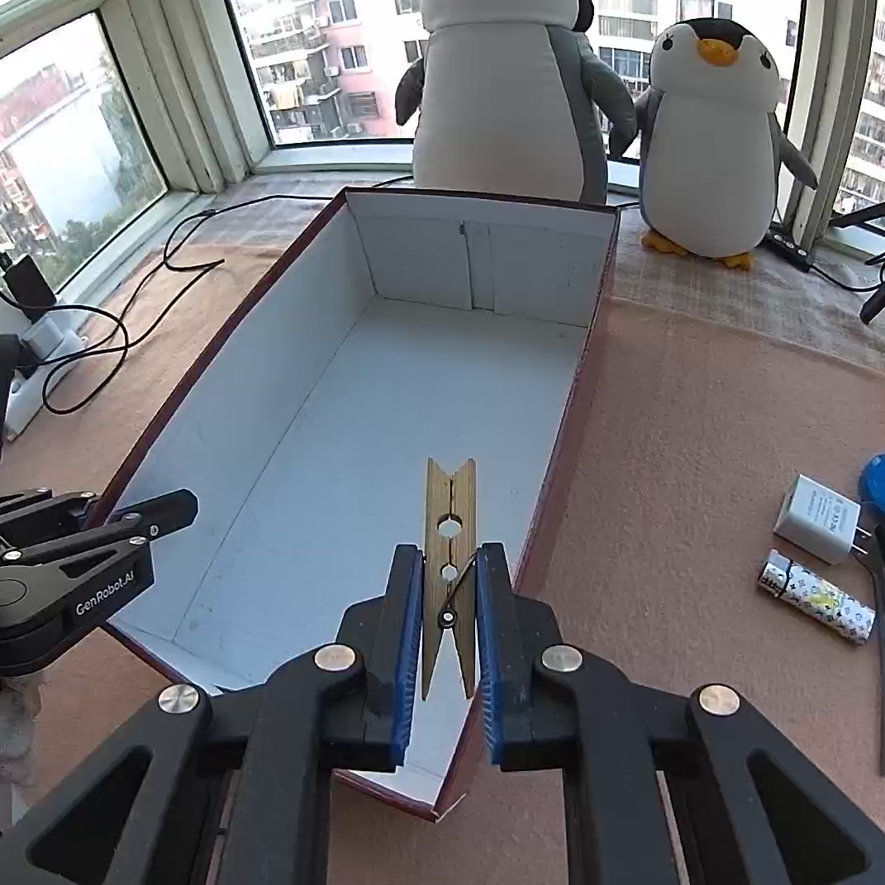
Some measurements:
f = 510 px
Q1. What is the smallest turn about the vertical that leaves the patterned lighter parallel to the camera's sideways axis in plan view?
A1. 40 degrees

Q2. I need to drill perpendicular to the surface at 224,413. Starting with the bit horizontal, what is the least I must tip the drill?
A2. 2 degrees

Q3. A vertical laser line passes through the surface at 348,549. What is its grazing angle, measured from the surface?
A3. 89 degrees

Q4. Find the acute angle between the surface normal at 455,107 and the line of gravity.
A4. 77 degrees

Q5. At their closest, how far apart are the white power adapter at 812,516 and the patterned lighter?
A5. 1.2 centimetres

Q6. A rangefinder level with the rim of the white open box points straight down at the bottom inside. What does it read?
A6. 9.7 centimetres

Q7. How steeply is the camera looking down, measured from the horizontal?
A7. 55 degrees

